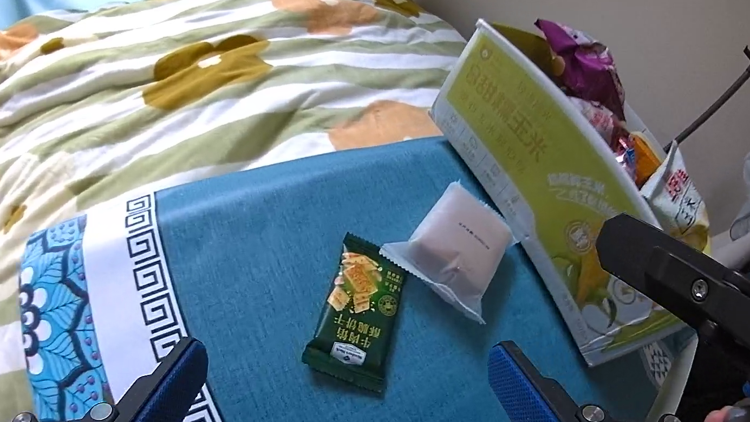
(1) Where should a text box go to avoid covering the green-and-white box located at (539, 176), right or left?
Solution: left
(2) Pushing the green-and-white box located at (539, 176) from its right side in the image, would it travel toward the edge or the middle of the photo?
Solution: the middle
